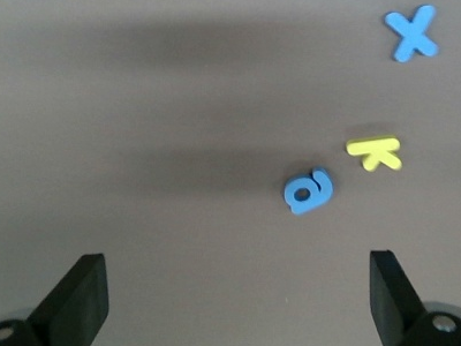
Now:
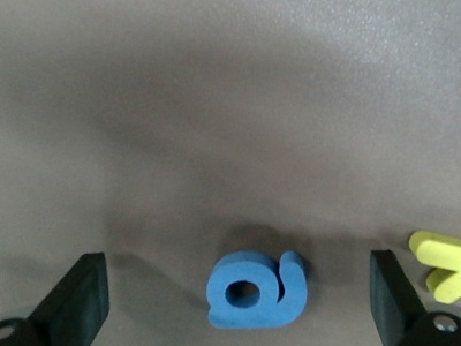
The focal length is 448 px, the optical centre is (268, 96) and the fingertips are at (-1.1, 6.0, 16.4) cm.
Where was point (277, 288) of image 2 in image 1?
[316, 185]
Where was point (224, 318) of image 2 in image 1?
[298, 209]
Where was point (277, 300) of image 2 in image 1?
[318, 191]
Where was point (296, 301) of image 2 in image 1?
[328, 188]
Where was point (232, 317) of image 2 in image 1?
[302, 207]
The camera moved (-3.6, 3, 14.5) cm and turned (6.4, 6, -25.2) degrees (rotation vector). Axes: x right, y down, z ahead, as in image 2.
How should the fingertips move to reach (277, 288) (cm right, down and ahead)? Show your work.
In image 1: (316, 185)
Lens distortion: small
With the camera's turn undone = (316, 185) rotated by (-6.4, -6, 25.2) degrees = (216, 239)
Shift in x = 216 − 277 = -61 px
Pixels from centre = 216 − 268 = -52 px
Depth = (focal length × move right − pixels from centre × move ahead) ÷ shift = (448 × (-3.6) − (-52) × 14.5) ÷ (-61) = (-1612.8 − (-754)) ÷ (-61) = -858.8 ÷ (-61) = 14.1 cm
Right of the camera = (x − centre x) × depth ÷ focal length = (277 − 268) × 14.1 ÷ 448 = 0.3 cm
Down from the camera = (y − centre y) × depth ÷ focal length = (288 − 96) × 14.1 ÷ 448 = 6.0 cm
Offset = (right, down, depth) − fingertips = (0.3, 6.0, 14.1) − (-1.1, 6.0, 16.4) = (1.4, 0.0, -2.3) cm
Would the fingertips close on that exact spot? yes
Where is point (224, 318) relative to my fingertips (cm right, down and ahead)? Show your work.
In image 1: (298, 209)
Lens distortion: small
With the camera's turn undone = (298, 209) rotated by (-6.4, -6, 25.2) degrees = (189, 255)
Shift in y = 255 − 318 = -63 px
Pixels from centre = 255 − 96 = 159 px
Depth = (focal length × move down − pixels from centre × move ahead) ÷ shift = (448 × 3 − 159 × 14.5) ÷ (-63) = (1344 − 2305.5) ÷ (-63) = -961.5 ÷ (-63) = 15.3 cm
Right of the camera = (x − centre x) × depth ÷ focal length = (224 − 268) × 15.3 ÷ 448 = -1.5 cm
Down from the camera = (y − centre y) × depth ÷ focal length = (318 − 96) × 15.3 ÷ 448 = 7.6 cm
Offset = (right, down, depth) − fingertips = (-1.5, 7.6, 15.3) − (-1.1, 6.0, 16.4) = (-0.4, 1.6, -1.1) cm
Would the fingertips close on that exact spot? maybe
